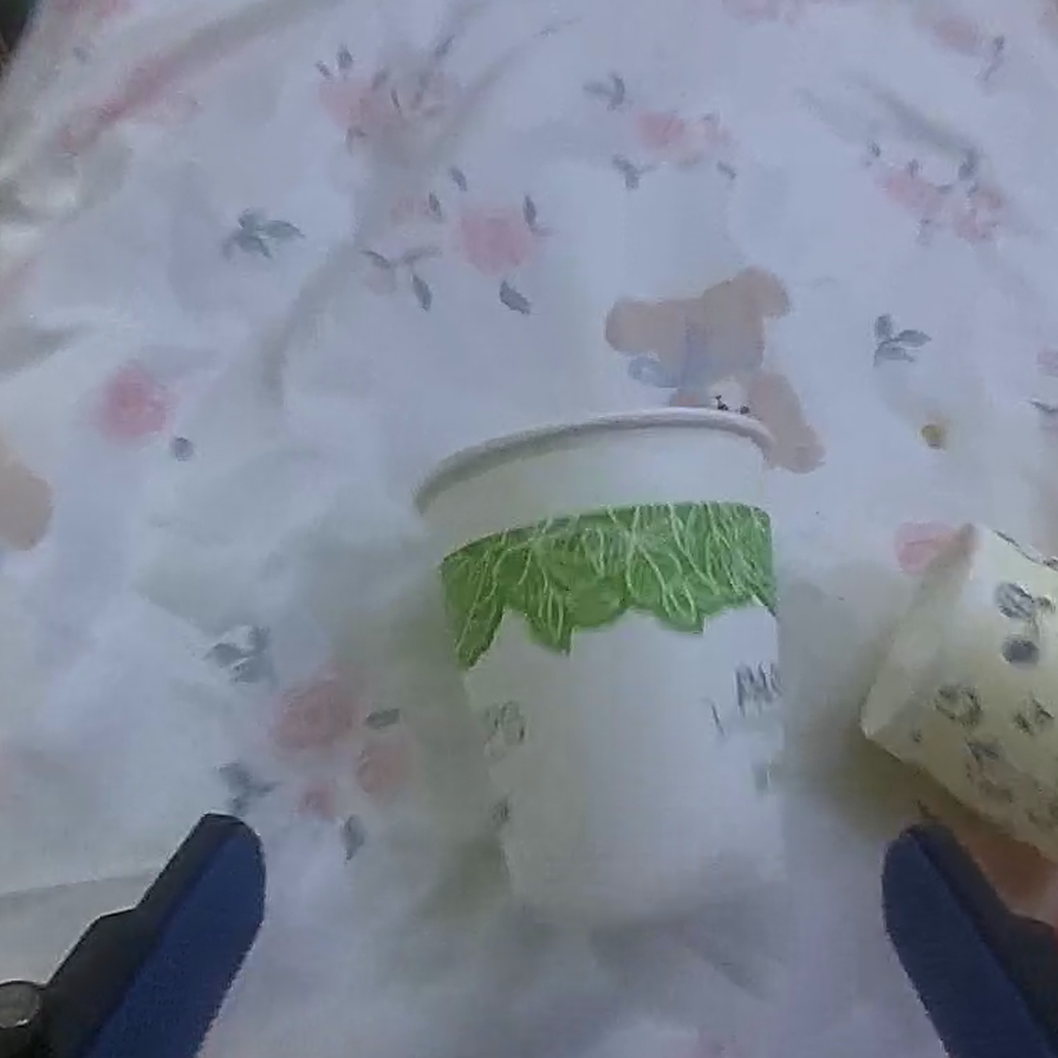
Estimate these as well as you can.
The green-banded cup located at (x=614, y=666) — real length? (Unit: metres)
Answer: 0.084 m
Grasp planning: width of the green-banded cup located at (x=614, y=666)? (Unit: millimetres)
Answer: 56 mm
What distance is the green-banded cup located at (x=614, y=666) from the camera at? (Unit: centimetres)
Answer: 13.4 cm
